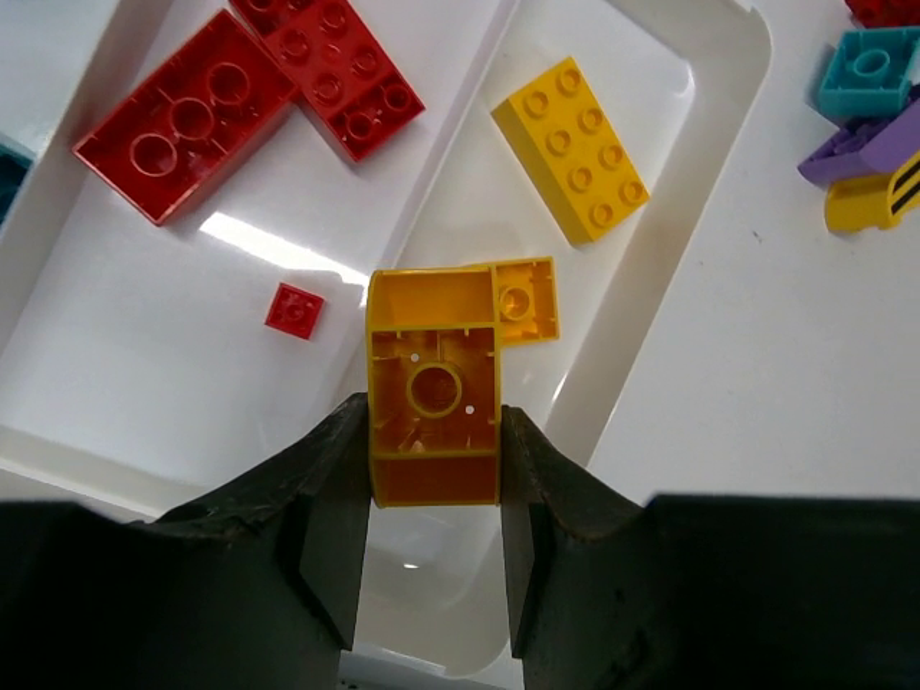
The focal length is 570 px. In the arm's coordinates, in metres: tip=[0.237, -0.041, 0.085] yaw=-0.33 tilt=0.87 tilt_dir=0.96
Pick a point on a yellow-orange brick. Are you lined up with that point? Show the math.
Yellow-orange brick: pixel (433, 387)
Spot straight below the gripper: (436, 413)
Offset right in the image ≈ -0.004 m
Offset up in the image ≈ 0.007 m
Image right, in the arm's axes = (cos(yaw), sin(yaw)) = (cos(-0.33), sin(-0.33)) = (0.946, -0.324)
Image up, in the arm's axes = (-sin(yaw), cos(yaw)) = (0.324, 0.946)
Move = offset right × image right + offset up × image up = -0.004 × (0.946, -0.324) + 0.007 × (0.324, 0.946) = (-0.002, 0.008) m
New position = tip + move = (0.237, -0.041) + (-0.002, 0.008) = (0.235, -0.033) m
Length of the move = √((-0.002)² + 0.008²) = 0.008 m
Lined up (within 0.02 m)? 0.008 < 0.02, so yes
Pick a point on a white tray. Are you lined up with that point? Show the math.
White tray: pixel (145, 381)
Spot straight below the gripper: (436, 413)
Offset right in the image ≈ -0.084 m
Offset up in the image ≈ 0.002 m
Image right, in the arm's axes = (cos(yaw), sin(yaw)) = (cos(-0.33), sin(-0.33)) = (0.946, -0.324)
Image up, in the arm's axes = (-sin(yaw), cos(yaw)) = (0.324, 0.946)
Move = offset right × image right + offset up × image up = -0.084 × (0.946, -0.324) + 0.002 × (0.324, 0.946) = (-0.079, 0.029) m
New position = tip + move = (0.237, -0.041) + (-0.079, 0.029) = (0.158, -0.012) m
Length of the move = √((-0.079)² + 0.029²) = 0.084 m
Lined up (within 0.02 m)? 0.084 ≥ 0.02, so no
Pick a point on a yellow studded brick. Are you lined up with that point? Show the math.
Yellow studded brick: pixel (572, 148)
Spot straight below the gripper: (436, 413)
Offset right in the image ≈ 0.067 m
Offset up in the image ≈ 0.088 m
Image right, in the arm's axes = (cos(yaw), sin(yaw)) = (cos(-0.33), sin(-0.33)) = (0.946, -0.324)
Image up, in the arm's axes = (-sin(yaw), cos(yaw)) = (0.324, 0.946)
Move = offset right × image right + offset up × image up = 0.067 × (0.946, -0.324) + 0.088 × (0.324, 0.946) = (0.092, 0.062) m
New position = tip + move = (0.237, -0.041) + (0.092, 0.062) = (0.329, 0.021) m
Length of the move = √(0.092² + 0.062²) = 0.111 m
Lined up (within 0.02 m)? 0.111 ≥ 0.02, so no
